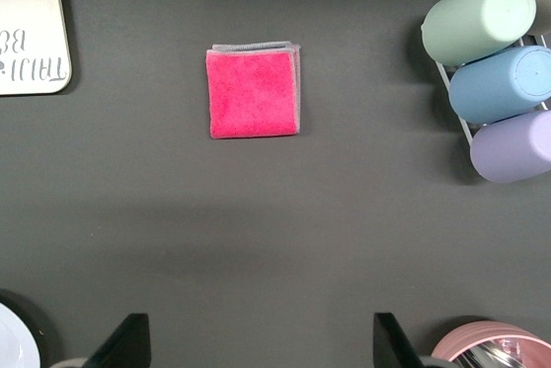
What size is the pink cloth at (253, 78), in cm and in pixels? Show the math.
Actual span ≈ 11.8 cm
Opposite edges: (252, 46), (255, 137)
Span in pixels = √((255 - 252)² + (137 - 46)²) = 91 px
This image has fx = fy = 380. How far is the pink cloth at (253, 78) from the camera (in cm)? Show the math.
Depth = focal length · actual span / span in pixels = 380 · 11.8 / 91 = 49.3 cm
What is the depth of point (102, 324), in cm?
61.2
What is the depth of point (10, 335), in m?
0.605
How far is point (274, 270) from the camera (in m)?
0.576
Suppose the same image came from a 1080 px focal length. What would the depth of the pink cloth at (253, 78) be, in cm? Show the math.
Depth = focal length · actual span / span in pixels = 1080 · 11.8 / 91 = 140.0 cm
